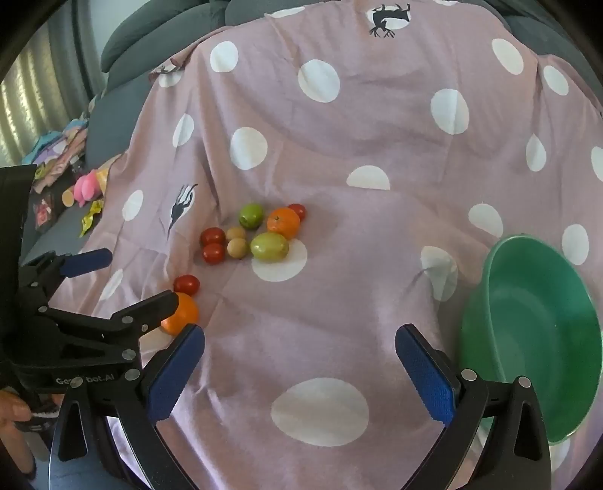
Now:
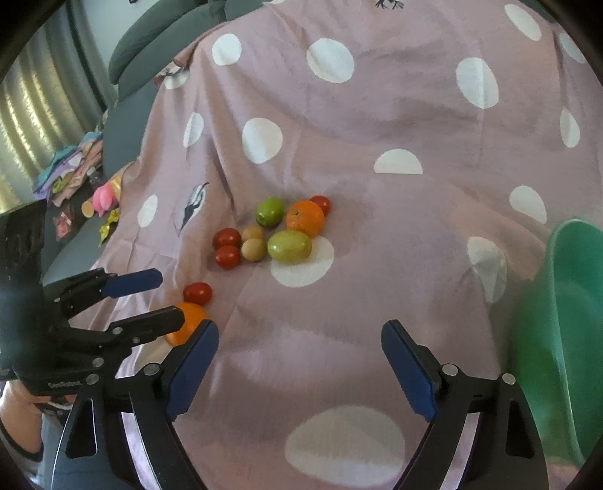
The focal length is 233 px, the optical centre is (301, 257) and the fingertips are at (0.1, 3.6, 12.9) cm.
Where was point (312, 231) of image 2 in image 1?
[290, 234]
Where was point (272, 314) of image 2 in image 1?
[253, 304]
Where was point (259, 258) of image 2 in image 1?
[241, 255]
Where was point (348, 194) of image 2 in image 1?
[321, 204]
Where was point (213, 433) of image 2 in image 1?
[206, 403]
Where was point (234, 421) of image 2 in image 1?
[224, 393]
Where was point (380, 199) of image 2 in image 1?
[350, 210]
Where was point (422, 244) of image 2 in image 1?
[383, 250]
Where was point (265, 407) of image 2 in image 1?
[250, 381]
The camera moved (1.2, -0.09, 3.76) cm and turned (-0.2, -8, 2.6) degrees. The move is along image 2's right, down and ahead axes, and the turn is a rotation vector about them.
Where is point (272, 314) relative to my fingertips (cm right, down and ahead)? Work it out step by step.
Match in image 1: (253, 304)
Lens distortion: small
Without the rotation = (253, 304) rotated by (0.2, 8, -2.6) degrees = (288, 304)
Shift in x = 288 - 272 = 16 px
Pixels from centre = 288 - 301 = -13 px
Depth = (focal length * move right - pixels from centre * move ahead) / shift = (233 * 1.2 - (-13) * 3.76) / 16 = (279.6 - (-48.88)) / 16 = 328.48 / 16 = 20.5 cm
Right of the camera = (x - centre x) * depth / focal length = (272 - 301) * 20.5 / 233 = -2.6 cm
Down from the camera = (y - centre y) * depth / focal length = (314 - 257) * 20.5 / 233 = 5.0 cm
Offset = (right, down, depth) - fingertips = (-2.6, 5.0, 20.5) - (0.1, 3.6, 12.9) = (-2.7, 1.4, 7.6) cm
Would the fingertips close on that exact spot? no
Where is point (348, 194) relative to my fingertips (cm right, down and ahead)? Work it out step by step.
Match in image 1: (321, 204)
Lens distortion: small
Without the rotation = (321, 204) rotated by (0.2, 8, -2.6) degrees = (352, 200)
Shift in y = 200 - 194 = 6 px, too small to triangulate
Estimated depth: about 27.2 cm
Right of the camera: about 5.7 cm
Down from the camera: about -7.6 cm
Offset = (right, down, depth) - fingertips = (5.7, -7.6, 27.2) - (0.1, 3.6, 12.9) = (5.6, -11.2, 14.3) cm
Would the fingertips close on that exact spot? no
